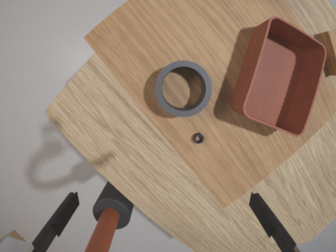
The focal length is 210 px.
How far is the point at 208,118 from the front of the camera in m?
0.404

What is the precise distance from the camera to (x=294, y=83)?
386mm

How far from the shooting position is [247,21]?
364mm

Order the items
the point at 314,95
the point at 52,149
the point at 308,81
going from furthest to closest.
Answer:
the point at 52,149 → the point at 308,81 → the point at 314,95

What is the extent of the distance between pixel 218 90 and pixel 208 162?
0.494 ft

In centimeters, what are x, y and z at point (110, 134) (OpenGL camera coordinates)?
(-11.8, -1.8, -41.2)

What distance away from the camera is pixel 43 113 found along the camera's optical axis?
1115mm

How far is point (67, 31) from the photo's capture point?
1018 millimetres

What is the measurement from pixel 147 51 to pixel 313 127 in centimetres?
41.3

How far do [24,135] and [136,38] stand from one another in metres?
1.194

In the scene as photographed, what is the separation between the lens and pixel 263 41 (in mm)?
301

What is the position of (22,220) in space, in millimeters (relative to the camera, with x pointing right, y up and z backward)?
(-1204, -785, -1292)

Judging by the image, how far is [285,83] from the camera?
1.267 ft

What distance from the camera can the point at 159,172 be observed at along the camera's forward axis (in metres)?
0.428

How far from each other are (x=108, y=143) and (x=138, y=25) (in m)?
0.244

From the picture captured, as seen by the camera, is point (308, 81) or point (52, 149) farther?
point (52, 149)
